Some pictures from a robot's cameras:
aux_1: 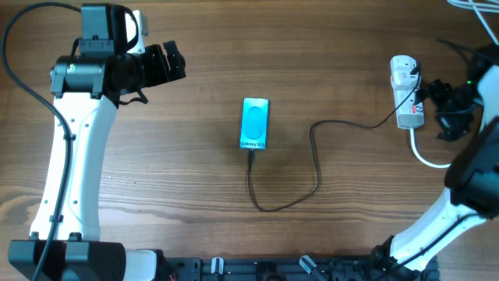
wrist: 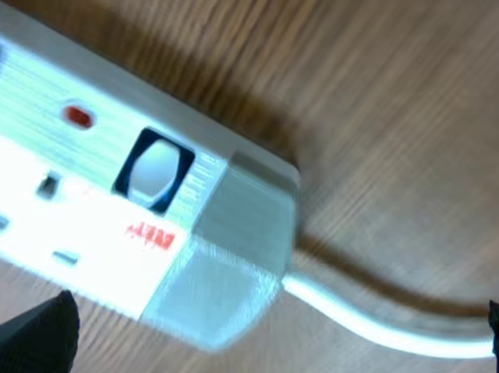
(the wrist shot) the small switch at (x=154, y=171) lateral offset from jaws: 0.035 meters left
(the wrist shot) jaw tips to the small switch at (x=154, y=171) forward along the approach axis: 0.031 meters
